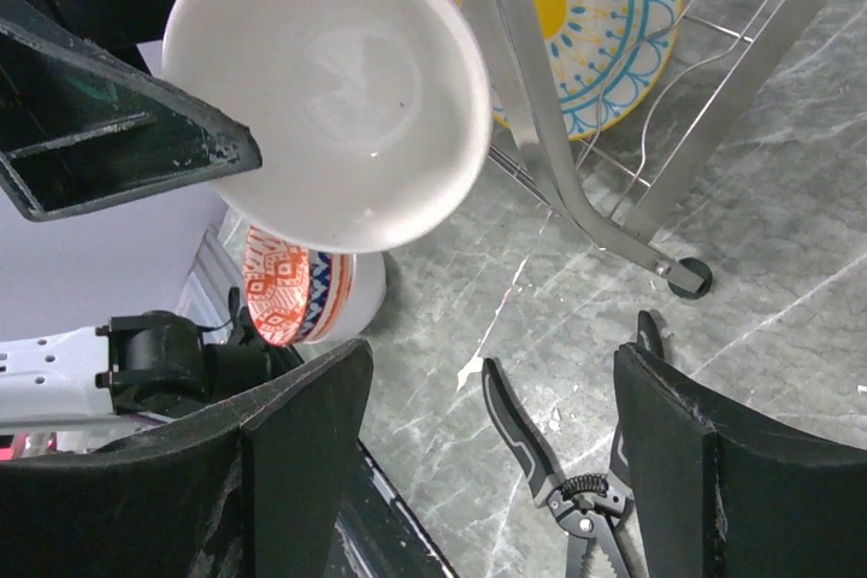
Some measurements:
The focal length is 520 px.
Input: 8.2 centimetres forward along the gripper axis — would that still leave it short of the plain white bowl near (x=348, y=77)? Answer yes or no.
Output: Yes.
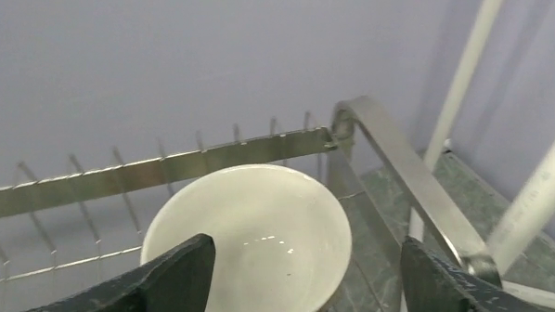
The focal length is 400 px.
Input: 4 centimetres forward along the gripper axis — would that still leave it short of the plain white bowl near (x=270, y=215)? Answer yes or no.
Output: Yes.
